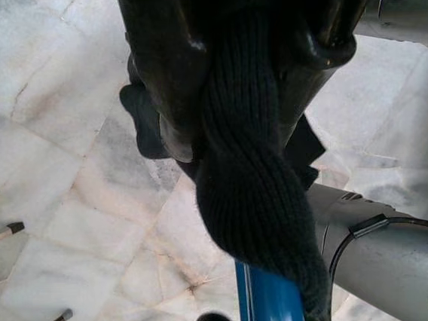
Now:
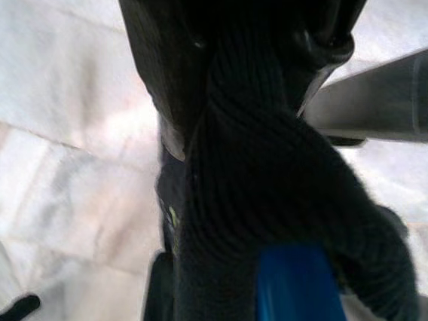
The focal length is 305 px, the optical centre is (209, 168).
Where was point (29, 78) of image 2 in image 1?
out of view
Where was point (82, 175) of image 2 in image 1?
[13, 17]
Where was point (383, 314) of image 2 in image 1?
on the gripper
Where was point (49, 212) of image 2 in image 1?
out of view
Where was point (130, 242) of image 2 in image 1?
[56, 110]
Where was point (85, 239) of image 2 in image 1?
[4, 92]
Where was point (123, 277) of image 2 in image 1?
[41, 144]
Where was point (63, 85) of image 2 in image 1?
out of view
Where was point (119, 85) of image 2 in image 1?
out of view
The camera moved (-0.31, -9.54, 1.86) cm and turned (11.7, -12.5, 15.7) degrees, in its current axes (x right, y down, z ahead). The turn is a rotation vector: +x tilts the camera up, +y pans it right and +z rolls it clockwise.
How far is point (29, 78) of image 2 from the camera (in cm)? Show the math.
Same point in image 1: out of view, so can't triangulate
Estimated depth ≈ 77.6 cm
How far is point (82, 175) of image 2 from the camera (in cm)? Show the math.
Same point in image 1: (13, 17)
Lens distortion: small
With the camera's turn undone = (13, 17) rotated by (-11.7, 12.5, -15.7) degrees = (84, 139)
Parallax in y = 139 - 175 = -36 px
Pixels from centre = 139 - 168 = -29 px
Depth = (focal length * move down - pixels from centre * move ahead) / parallax = (305 * (-9.54) - (-29) * 1.86) / (-36) = (-2909.7 - (-53.94)) / (-36) = -2855.76 / (-36) = 79.3 cm
